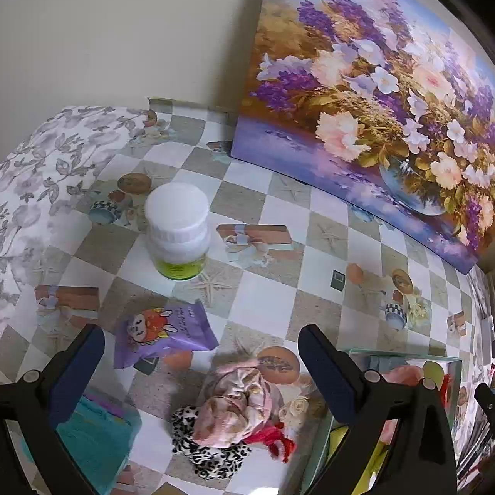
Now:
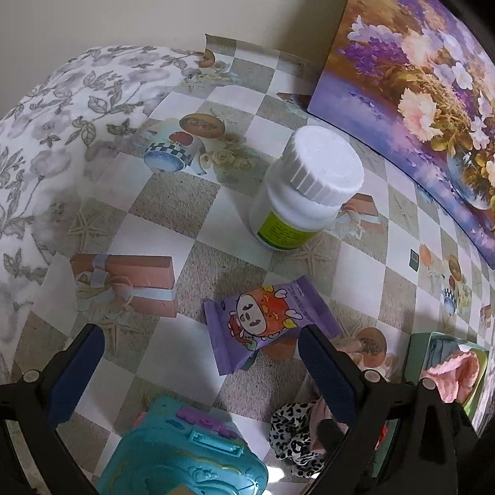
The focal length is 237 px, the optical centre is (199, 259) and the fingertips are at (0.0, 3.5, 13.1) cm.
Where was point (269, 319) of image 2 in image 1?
[149, 330]
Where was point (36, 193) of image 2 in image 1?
[15, 239]
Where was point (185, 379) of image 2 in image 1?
[104, 379]
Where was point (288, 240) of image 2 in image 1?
[173, 272]
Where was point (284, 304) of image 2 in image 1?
[164, 321]
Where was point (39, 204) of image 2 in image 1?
[17, 248]
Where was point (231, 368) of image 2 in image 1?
[122, 367]
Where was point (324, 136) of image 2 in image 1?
[169, 191]
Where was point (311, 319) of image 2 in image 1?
[188, 334]
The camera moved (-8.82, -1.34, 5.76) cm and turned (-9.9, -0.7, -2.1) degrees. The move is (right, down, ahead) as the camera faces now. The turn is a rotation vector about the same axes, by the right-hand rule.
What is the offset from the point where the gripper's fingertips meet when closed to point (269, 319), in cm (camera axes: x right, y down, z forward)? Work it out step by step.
Match in image 1: (149, 330)
Lens distortion: small
Corrected for the turn = (149, 330) rotated by (9.9, 0.7, 2.1) degrees = (152, 285)
Disparity in x = 152 - 269 = -117 px
Pixels from centre = 152 - 199 = -47 px
Depth = (focal length * move right - pixels from centre * move ahead) / disparity = (237 * (-8.82) - (-47) * 5.76) / (-117) = (-2090.34 - (-270.72)) / (-117) = -1819.62 / (-117) = 15.6 cm
Right of the camera ~ 4.8 cm
Down from the camera ~ 4.2 cm
From the fingertips = (right, down, depth) - fingertips = (4.8, 4.2, 15.6) - (0.0, 3.5, 13.1) = (4.8, 0.7, 2.5) cm
Would the fingertips close on that exact spot? no
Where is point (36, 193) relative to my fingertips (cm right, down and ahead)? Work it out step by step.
Match in image 1: (15, 239)
Lens distortion: too large to triangulate
Depth ~ 21.1 cm
Right of the camera ~ -18.2 cm
Down from the camera ~ -7.3 cm
From the fingertips = (right, down, depth) - fingertips = (-18.2, -7.3, 21.1) - (0.0, 3.5, 13.1) = (-18.2, -10.8, 8.0) cm
Would the fingertips close on that exact spot? no
